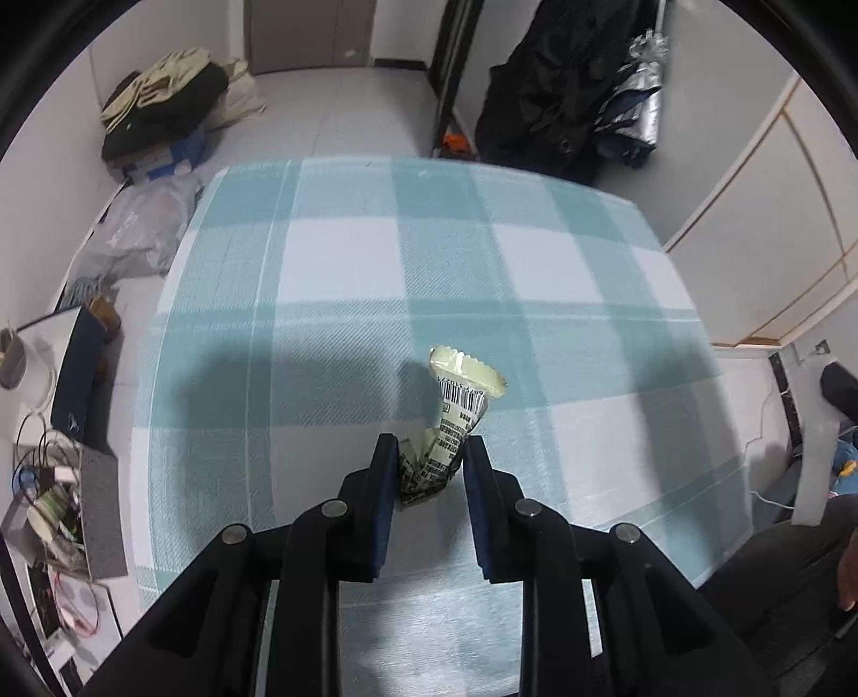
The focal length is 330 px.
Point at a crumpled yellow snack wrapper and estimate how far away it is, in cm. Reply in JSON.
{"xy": [451, 424], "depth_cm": 11.5}
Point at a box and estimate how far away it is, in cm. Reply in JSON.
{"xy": [183, 153], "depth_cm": 71.4}
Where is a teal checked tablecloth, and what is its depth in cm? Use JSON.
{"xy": [376, 258], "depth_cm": 19.3}
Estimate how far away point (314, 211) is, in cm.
20.2
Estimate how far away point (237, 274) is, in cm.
17.1
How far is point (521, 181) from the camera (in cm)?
25.9
